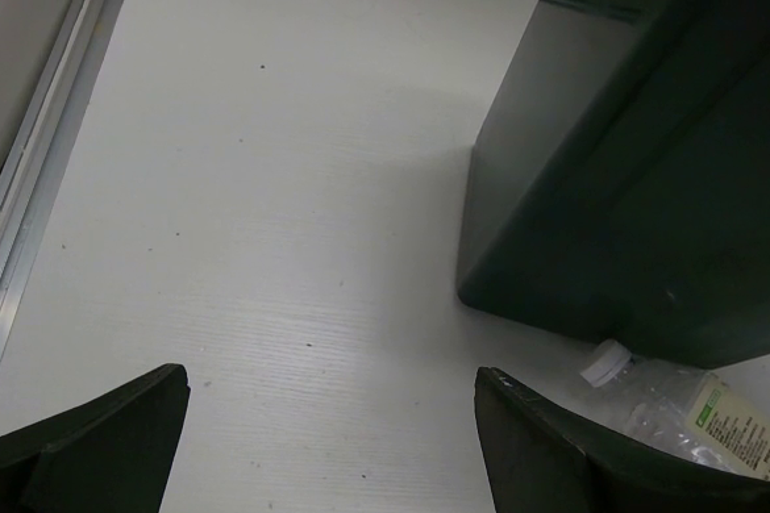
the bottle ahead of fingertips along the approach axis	0.119 meters
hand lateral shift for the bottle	right: 0.250 meters
